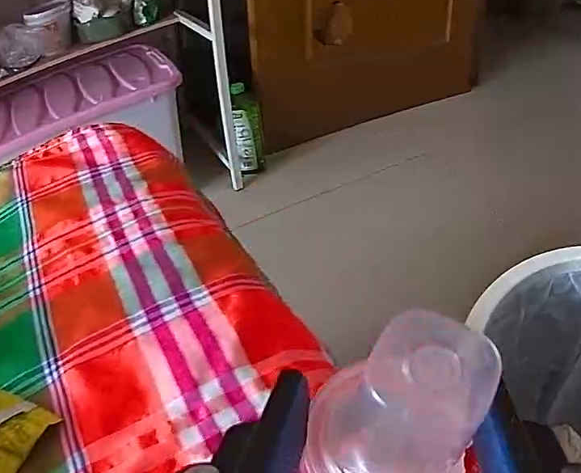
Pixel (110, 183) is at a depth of 0.3 metres.
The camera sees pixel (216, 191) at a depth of 1.2 metres.
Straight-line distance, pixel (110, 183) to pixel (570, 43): 2.5 metres.
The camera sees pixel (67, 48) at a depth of 1.1 metres.
